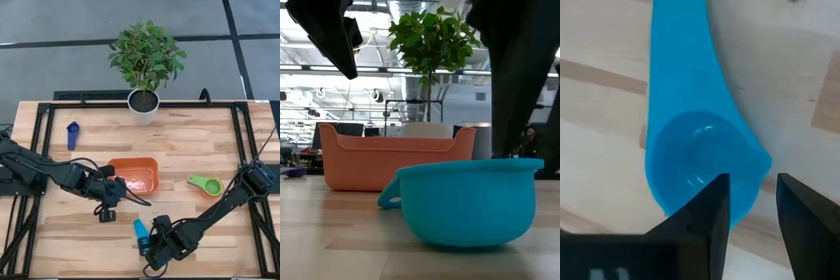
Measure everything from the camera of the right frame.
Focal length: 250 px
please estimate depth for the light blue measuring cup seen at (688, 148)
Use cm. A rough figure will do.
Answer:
The depth is 14cm.
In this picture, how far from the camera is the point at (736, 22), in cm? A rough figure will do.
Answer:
Roughly 12cm from the viewpoint.
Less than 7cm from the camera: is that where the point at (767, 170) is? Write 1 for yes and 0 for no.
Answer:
0
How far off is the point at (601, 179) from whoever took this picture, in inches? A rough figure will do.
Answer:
7in or so.
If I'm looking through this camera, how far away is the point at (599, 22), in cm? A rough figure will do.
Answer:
15cm from the camera.
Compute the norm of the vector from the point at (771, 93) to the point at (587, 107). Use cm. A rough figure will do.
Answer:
Roughly 12cm.
